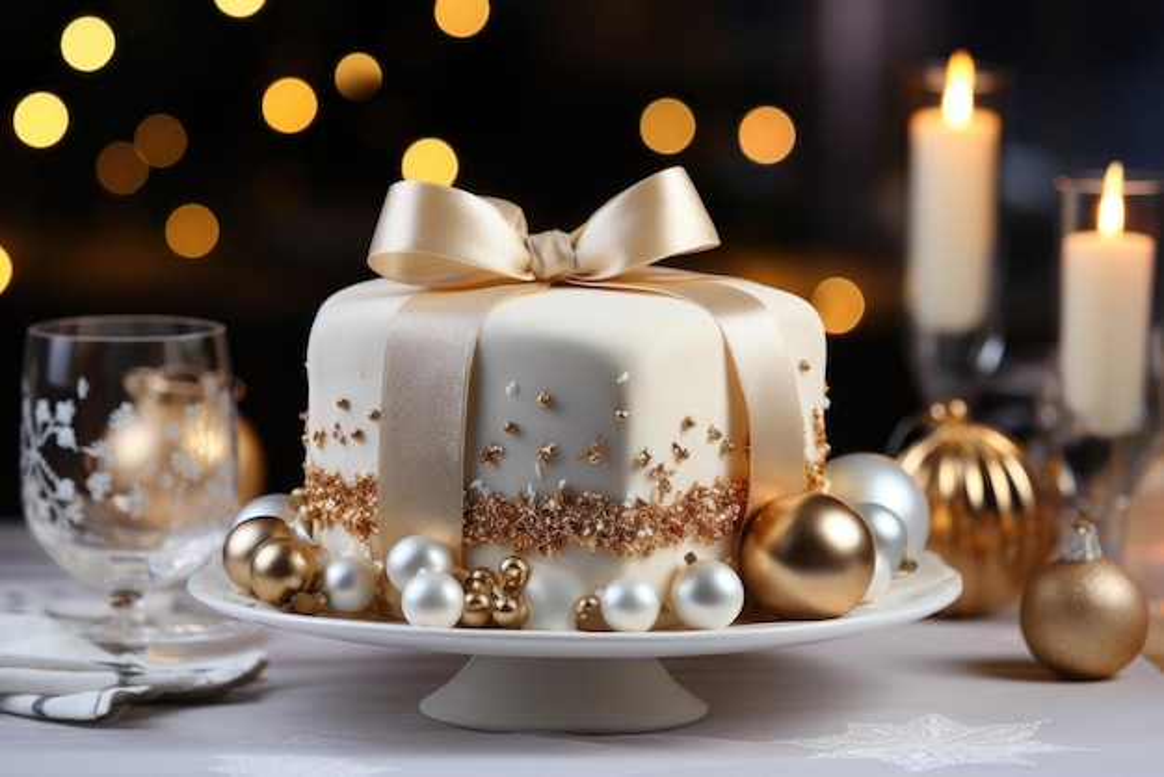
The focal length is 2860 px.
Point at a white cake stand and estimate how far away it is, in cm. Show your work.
Location: (586, 658)
Edges: (196, 597), (960, 592)
Size in pixels = √((960 - 196)² + (597 - 592)²) = 764 px
Physical size ≈ 29.5 cm
Depth = focal length × physical size / size in pixels = 2860 × 29.5 / 764 = 110.4 cm
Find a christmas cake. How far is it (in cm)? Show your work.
Location: (556, 404)
Edges: (307, 408), (824, 404)
Size in pixels = √((824 - 307)² + (408 - 404)²) = 517 px
Physical size ≈ 19.6 cm
Depth = focal length × physical size / size in pixels = 2860 × 19.6 / 517 = 108.4 cm
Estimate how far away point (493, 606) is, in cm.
105.5
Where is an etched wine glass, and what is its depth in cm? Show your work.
Location: (129, 465)
Edges: (118, 316), (144, 647)
Size in pixels = √((144 - 118)² + (647 - 316)²) = 332 px
Physical size ≈ 14.0 cm
Depth = focal length × physical size / size in pixels = 2860 × 14.0 / 332 = 120.6 cm
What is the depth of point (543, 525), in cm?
107.0
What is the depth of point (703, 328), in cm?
108.2
